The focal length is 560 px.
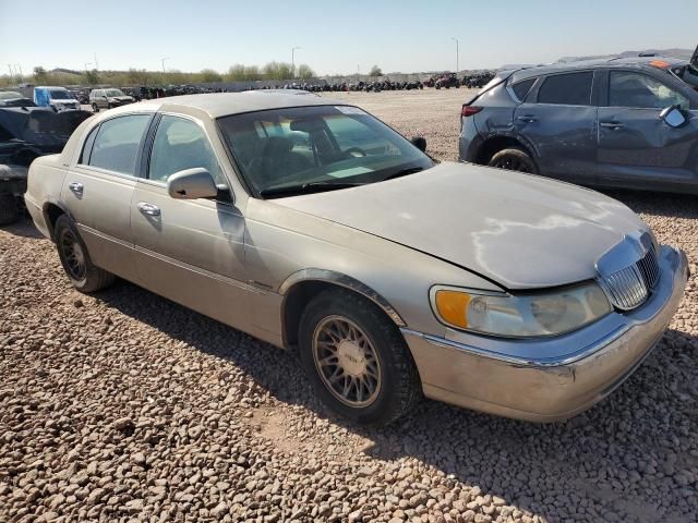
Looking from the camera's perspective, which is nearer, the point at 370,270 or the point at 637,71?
the point at 370,270

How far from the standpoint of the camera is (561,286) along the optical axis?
2322 mm

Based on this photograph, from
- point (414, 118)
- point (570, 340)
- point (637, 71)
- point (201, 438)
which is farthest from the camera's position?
point (414, 118)

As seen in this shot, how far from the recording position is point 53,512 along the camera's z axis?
2414mm

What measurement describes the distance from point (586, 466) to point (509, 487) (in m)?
0.39

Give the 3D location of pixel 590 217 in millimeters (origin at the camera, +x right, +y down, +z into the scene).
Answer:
(1278, -234, 2953)

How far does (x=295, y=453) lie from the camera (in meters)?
2.72

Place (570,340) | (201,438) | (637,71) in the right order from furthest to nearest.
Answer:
1. (637,71)
2. (201,438)
3. (570,340)

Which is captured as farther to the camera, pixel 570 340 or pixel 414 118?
pixel 414 118

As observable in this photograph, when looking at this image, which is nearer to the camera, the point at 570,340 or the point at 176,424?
the point at 570,340

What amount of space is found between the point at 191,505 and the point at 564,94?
20.0 feet

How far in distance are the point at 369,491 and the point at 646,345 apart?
4.76 ft

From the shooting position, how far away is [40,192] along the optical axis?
4.71 meters

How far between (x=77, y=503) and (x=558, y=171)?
235 inches

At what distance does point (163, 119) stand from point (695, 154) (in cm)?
515

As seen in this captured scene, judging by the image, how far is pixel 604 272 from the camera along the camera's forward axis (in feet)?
8.09

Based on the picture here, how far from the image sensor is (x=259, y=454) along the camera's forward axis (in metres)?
2.71

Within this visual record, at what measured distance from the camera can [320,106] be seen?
157 inches

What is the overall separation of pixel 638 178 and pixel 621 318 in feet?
14.1

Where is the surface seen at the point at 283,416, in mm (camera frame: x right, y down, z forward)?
(-358, 843, 3027)

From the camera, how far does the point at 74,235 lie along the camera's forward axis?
14.6 ft

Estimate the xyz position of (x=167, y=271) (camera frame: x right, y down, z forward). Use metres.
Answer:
(-1.16, 0.07, 3.57)

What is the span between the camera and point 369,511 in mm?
2320
